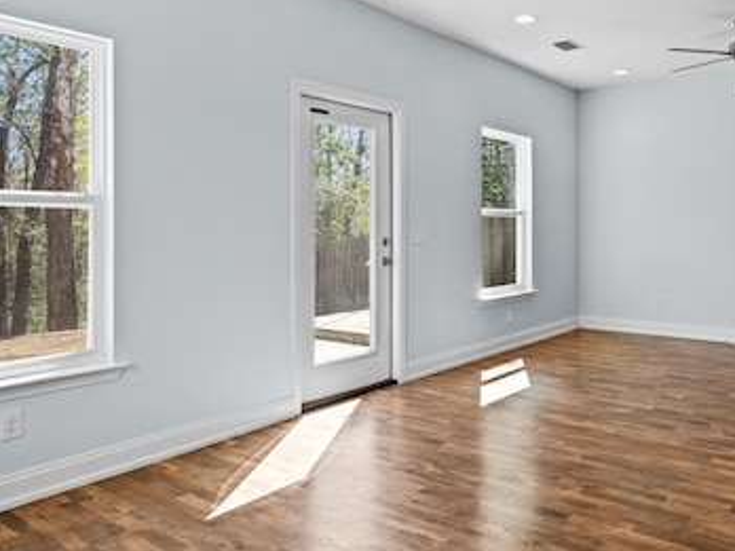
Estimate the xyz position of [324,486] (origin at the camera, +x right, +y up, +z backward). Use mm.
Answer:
(-184, -988, -3154)

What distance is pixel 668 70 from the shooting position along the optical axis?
20.5ft

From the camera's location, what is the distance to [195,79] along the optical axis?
3.71 m

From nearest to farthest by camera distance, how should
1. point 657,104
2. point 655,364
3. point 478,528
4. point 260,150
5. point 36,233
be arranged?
point 478,528 → point 36,233 → point 260,150 → point 655,364 → point 657,104

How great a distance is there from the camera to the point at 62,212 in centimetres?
337

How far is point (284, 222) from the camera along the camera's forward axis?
4171mm

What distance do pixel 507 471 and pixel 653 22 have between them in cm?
370

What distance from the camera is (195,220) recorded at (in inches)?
147

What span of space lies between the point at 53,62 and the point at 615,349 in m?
5.08

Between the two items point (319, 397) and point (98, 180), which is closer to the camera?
point (98, 180)

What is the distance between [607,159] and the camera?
7162mm

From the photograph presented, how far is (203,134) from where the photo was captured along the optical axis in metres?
3.75

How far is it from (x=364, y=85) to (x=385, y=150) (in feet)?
1.71

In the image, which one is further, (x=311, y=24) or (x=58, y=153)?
(x=311, y=24)

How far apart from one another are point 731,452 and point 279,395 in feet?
8.73

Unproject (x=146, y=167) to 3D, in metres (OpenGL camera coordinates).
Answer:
(-1.10, 0.55, -3.54)

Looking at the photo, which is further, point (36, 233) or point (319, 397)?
point (319, 397)

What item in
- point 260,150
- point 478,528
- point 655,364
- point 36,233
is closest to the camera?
point 478,528

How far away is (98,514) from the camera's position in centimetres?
302

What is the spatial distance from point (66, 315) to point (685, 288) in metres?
5.82

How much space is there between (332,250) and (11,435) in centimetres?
214

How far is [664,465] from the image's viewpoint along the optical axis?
3149 mm

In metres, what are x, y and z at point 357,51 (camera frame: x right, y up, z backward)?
(-0.05, 1.58, -4.64)
